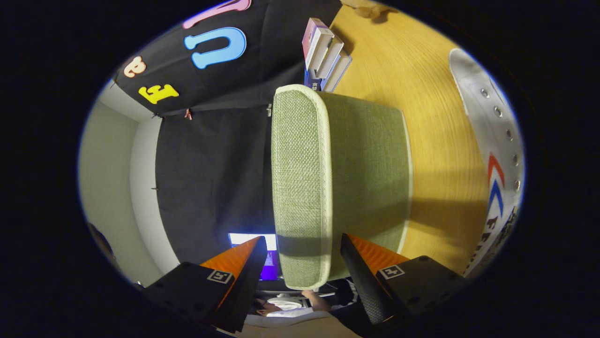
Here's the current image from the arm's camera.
depth at pixel x=260, y=105: 104.9 cm
range to the green woven box located at x=347, y=182: 14.3 cm
3D dist pixel x=228, y=265 to the green woven box located at x=347, y=182: 13.1 cm
pixel x=260, y=105 to pixel x=362, y=249 straight line: 122.5 cm
camera-to-pixel x=298, y=124 distance: 11.6 cm
pixel x=292, y=160 camera distance: 12.0 cm
